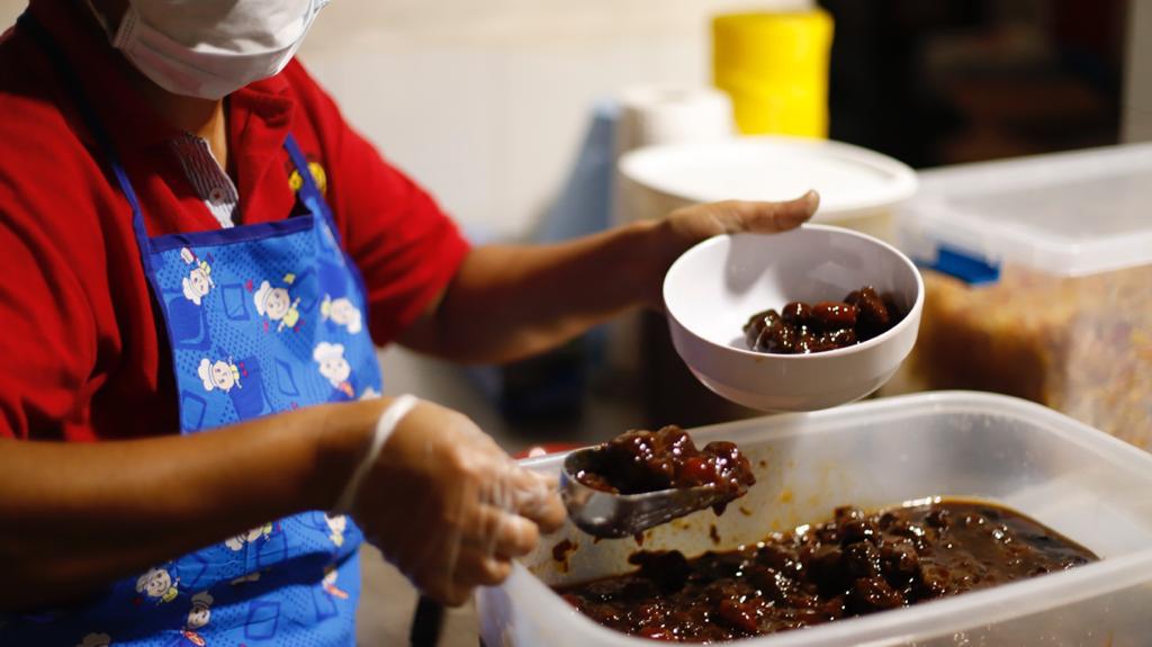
How distant is the white plastic lid seen at (774, 171) from the clear plastic glove seen at (452, 504)?
Answer:
65.0 cm
Please compare pixel (781, 517) and the white plastic lid seen at (774, 171) and say which is nearer to the camera.
Answer:
pixel (781, 517)
What is the depth value of the white ceramic bowl seen at (776, 282)?
Answer:
110.5 cm
Next: pixel (1015, 439) or the clear plastic glove seen at (452, 504), which is closer to the camera?
Answer:
the clear plastic glove seen at (452, 504)
In this picture, how far from the camera is the food on spoon seen at (667, 464)?
Answer:
95.1 cm
